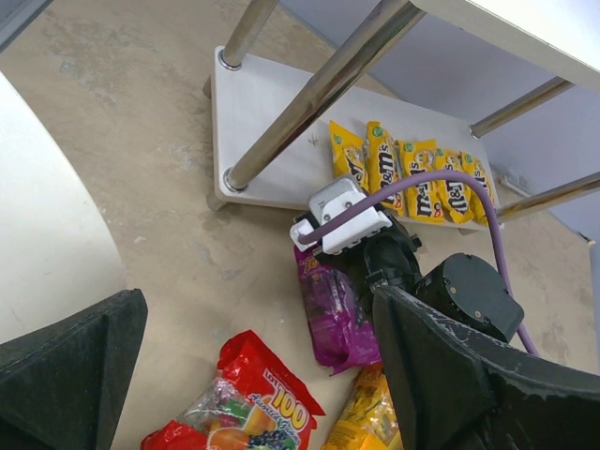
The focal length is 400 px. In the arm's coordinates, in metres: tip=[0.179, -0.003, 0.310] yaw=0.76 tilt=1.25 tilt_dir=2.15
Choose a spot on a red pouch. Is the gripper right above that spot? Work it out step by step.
Red pouch: at (254, 412)
Going straight down, the gripper lands at: (129, 353)
Offset right in the image ≈ 0.100 m
Offset up in the image ≈ -0.052 m
Image right, in the arm's axes = (cos(yaw), sin(yaw)) = (cos(0.76), sin(0.76)) = (0.725, 0.689)
Image up, in the arm's axes = (-sin(yaw), cos(yaw)) = (-0.689, 0.725)
Move = offset right * image right + offset up * image up = 0.100 * (0.725, 0.689) + (-0.052) * (-0.689, 0.725) = (0.108, 0.031) m
New position = tip + move = (0.179, -0.003) + (0.108, 0.031) = (0.287, 0.028) m
Length of the move = sqrt(0.108^2 + 0.031^2) = 0.112 m
Lined up (within 0.02 m)? 0.112 >= 0.02, so no
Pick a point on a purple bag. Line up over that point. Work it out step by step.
Purple bag: at (340, 328)
Going straight down, the gripper lands at: (129, 353)
Offset right in the image ≈ 0.216 m
Offset up in the image ≈ 0.031 m
Image right, in the arm's axes = (cos(yaw), sin(yaw)) = (cos(0.76), sin(0.76)) = (0.725, 0.689)
Image up, in the arm's axes = (-sin(yaw), cos(yaw)) = (-0.689, 0.725)
Move = offset right * image right + offset up * image up = 0.216 * (0.725, 0.689) + 0.031 * (-0.689, 0.725) = (0.135, 0.171) m
New position = tip + move = (0.179, -0.003) + (0.135, 0.171) = (0.314, 0.168) m
Length of the move = sqrt(0.135^2 + 0.171^2) = 0.218 m
Lined up before the move (within 0.02 m)? 0.218 >= 0.02, so no
